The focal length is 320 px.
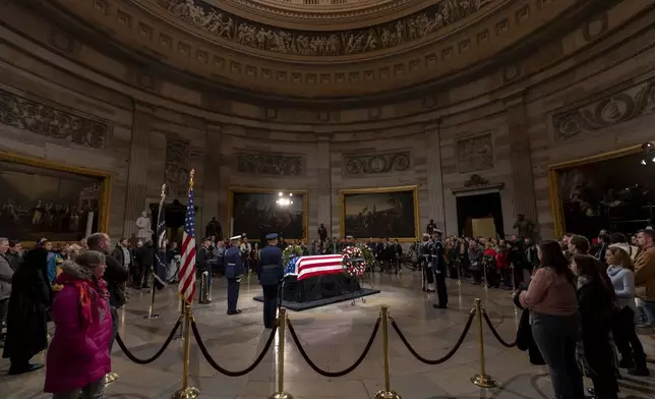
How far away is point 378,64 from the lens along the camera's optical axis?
20484 millimetres

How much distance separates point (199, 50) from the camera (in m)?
18.2

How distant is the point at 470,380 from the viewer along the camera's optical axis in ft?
14.0

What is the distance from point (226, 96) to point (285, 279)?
14.0m

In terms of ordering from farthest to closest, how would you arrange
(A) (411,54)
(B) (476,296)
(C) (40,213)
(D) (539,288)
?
(A) (411,54) → (C) (40,213) → (B) (476,296) → (D) (539,288)

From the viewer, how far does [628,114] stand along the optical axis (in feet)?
37.4

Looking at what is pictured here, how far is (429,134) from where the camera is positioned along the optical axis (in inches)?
747

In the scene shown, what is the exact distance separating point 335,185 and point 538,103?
1148 centimetres

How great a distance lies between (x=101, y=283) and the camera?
3113 mm

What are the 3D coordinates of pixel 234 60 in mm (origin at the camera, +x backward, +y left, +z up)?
(-19438, 5580, 8324)

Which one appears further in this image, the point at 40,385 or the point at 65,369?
the point at 40,385

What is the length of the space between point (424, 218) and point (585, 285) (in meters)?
15.6

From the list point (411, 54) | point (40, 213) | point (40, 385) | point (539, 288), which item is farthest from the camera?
point (411, 54)

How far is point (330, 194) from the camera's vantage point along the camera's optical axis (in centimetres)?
2069

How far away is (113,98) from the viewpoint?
1473cm

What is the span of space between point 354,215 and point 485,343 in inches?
582

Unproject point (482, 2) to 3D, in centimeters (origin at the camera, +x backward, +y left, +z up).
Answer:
(-1689, -808, 1025)

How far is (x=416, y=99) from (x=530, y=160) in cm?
762

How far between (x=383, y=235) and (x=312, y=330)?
1361 cm

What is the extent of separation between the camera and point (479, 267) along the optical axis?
40.0 feet

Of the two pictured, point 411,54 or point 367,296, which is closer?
point 367,296

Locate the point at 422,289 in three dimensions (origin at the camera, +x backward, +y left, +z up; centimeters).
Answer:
(-1114, -327, -309)

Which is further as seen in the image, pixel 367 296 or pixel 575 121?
pixel 575 121
